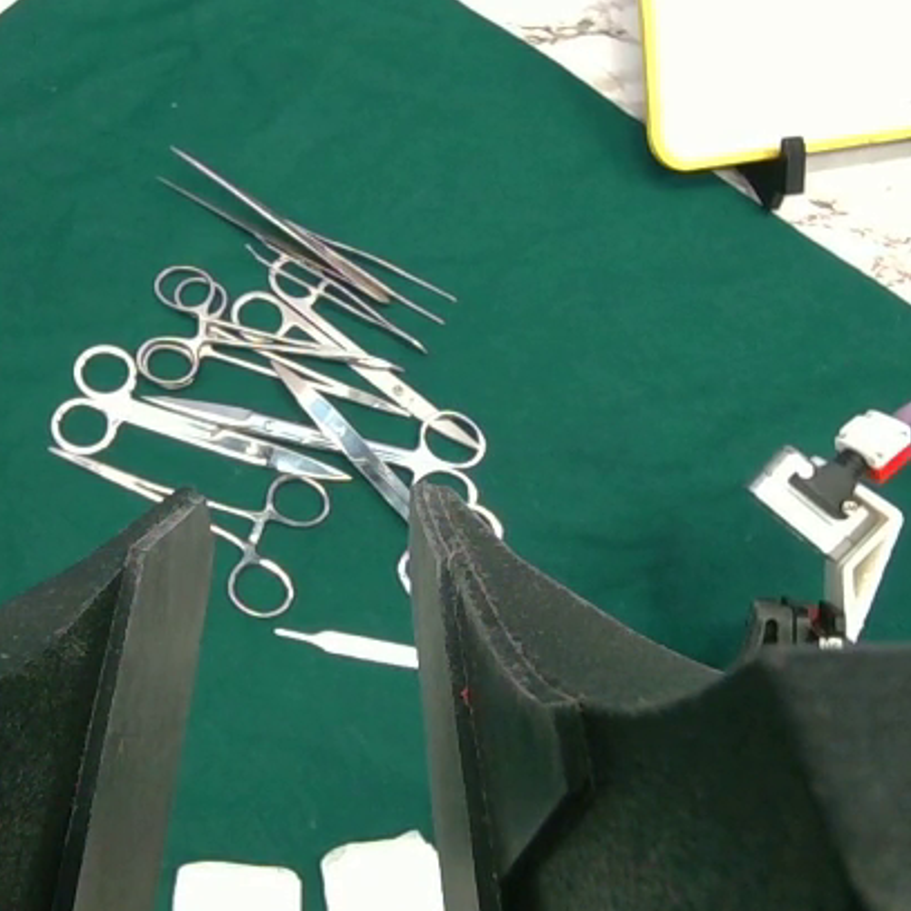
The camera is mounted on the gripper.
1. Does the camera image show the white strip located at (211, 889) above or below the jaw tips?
below
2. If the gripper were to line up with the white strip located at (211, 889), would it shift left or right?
left
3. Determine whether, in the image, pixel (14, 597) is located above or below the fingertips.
below
